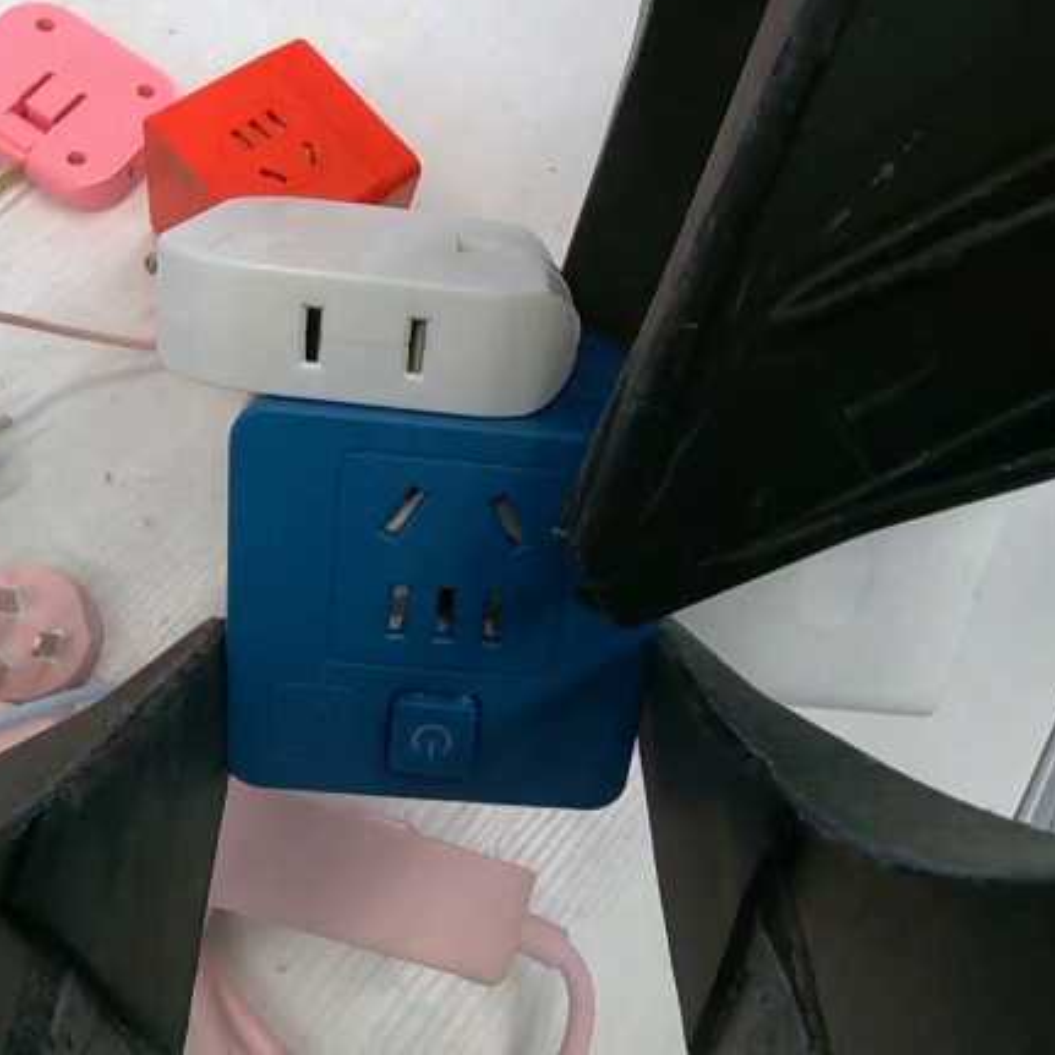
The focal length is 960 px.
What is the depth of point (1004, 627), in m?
0.366
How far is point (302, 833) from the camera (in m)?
0.213
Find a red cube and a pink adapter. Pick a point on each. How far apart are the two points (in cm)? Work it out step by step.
Red cube: pixel (280, 126), depth ≈ 28.0 cm
Pink adapter: pixel (55, 106), depth ≈ 30.8 cm
Gap in the image plane ≈ 8.2 cm
Depth gap = 30.8 - 28.0 = 2.8 cm
Total distance = sqrt(gap in the image plane^2 + depth gap^2) = sqrt(8.2^2 + 2.8^2) = 8.7 cm
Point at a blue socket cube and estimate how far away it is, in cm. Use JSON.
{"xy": [434, 615], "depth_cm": 12.6}
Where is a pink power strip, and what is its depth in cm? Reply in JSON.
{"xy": [385, 894], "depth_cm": 21.5}
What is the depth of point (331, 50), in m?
0.366
